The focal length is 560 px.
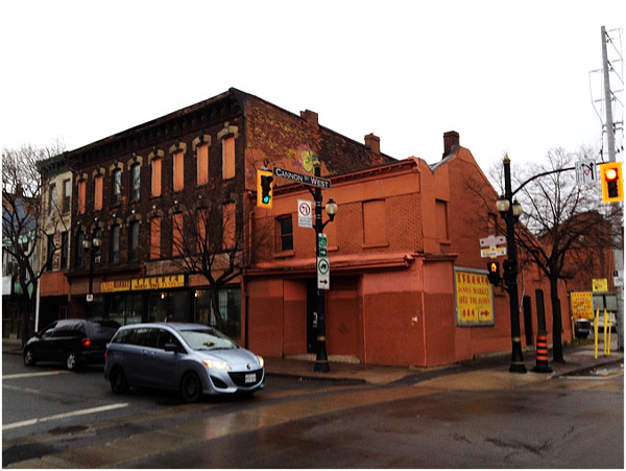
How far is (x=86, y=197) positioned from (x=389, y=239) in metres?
21.2

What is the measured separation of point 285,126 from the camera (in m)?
27.0

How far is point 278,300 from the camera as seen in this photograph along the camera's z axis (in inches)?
896

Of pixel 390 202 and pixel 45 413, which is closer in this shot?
pixel 45 413

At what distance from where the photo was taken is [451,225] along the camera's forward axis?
21.0 m

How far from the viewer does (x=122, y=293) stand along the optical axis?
3061 centimetres

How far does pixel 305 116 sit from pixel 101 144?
1220 cm

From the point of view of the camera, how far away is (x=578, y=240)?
18.9m

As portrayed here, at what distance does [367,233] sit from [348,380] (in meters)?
6.55

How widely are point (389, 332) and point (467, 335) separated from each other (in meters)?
3.20

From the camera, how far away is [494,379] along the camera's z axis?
1530 cm

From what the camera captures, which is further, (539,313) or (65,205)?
(65,205)

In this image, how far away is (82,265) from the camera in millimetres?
33500

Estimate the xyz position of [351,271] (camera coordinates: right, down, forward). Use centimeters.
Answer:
(138, 128, 2028)

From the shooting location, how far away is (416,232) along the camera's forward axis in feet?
63.5

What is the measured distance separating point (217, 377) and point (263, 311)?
1138cm

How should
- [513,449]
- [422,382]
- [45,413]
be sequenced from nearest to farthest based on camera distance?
[513,449], [45,413], [422,382]

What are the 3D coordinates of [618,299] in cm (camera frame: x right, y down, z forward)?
(1252, 261, 2302)

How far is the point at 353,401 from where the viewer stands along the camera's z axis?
11867mm

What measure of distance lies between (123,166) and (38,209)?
5152 millimetres

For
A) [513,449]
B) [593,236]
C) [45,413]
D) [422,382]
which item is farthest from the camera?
[593,236]

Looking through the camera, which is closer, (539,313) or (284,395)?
(284,395)

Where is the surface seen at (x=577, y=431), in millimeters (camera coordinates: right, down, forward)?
(3911, 2900, 8297)
